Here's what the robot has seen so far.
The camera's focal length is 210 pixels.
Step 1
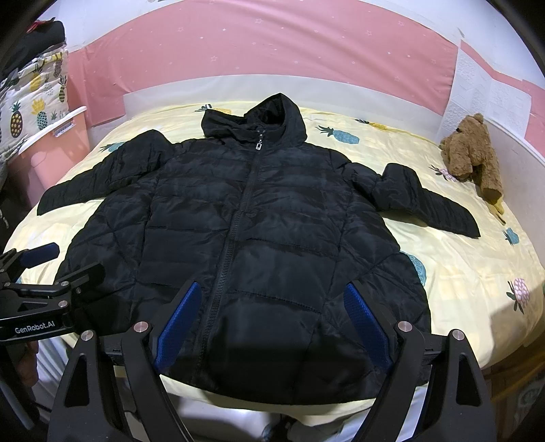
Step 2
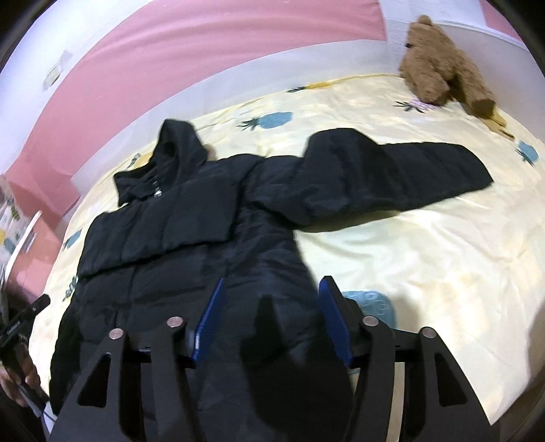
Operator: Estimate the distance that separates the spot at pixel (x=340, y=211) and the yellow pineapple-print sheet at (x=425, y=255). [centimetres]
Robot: 11.2
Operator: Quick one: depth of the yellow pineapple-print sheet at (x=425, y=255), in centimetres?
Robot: 18.2
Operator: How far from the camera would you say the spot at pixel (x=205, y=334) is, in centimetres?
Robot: 7.0
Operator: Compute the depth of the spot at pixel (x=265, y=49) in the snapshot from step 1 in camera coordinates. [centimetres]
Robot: 65.1
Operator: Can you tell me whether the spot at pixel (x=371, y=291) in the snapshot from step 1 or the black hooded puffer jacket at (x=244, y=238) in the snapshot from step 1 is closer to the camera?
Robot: spot at pixel (x=371, y=291) in the snapshot from step 1
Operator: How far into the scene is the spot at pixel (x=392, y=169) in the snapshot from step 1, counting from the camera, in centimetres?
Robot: 39.6
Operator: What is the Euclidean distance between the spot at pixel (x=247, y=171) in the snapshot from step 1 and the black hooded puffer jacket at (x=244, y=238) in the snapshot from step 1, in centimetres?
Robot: 18.8
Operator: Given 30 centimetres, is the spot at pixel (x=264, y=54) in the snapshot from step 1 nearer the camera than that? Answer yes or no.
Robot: no
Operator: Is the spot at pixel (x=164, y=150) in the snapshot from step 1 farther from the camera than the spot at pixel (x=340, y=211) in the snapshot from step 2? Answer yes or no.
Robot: yes
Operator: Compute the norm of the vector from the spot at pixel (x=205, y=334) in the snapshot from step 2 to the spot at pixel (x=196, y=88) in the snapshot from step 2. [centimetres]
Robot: 82.9
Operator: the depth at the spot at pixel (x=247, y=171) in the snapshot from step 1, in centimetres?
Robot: 40.3
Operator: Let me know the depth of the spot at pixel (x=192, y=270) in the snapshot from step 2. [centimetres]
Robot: 22.8
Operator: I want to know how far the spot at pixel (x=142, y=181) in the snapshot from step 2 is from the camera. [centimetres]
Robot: 40.9
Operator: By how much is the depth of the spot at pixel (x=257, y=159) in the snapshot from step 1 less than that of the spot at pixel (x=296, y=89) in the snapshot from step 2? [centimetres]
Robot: 21.6
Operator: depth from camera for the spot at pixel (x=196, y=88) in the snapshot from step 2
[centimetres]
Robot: 62.7
